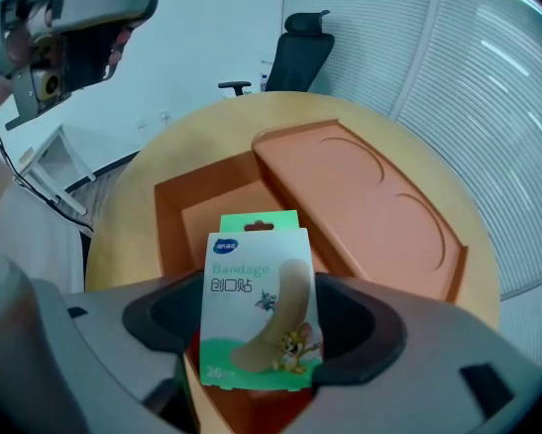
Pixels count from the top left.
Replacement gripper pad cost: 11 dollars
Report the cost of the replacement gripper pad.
The replacement gripper pad costs 11 dollars.
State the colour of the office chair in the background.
The office chair is black.
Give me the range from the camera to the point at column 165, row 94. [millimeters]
931
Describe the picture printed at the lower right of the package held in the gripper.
It shows a cartoon animal character.
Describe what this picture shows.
A gripper holds a small box of bandages over an open box with a lid on a round table, with an office chair in the background.
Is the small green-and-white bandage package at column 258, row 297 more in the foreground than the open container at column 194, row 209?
Yes
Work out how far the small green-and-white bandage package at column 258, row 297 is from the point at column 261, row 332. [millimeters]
18
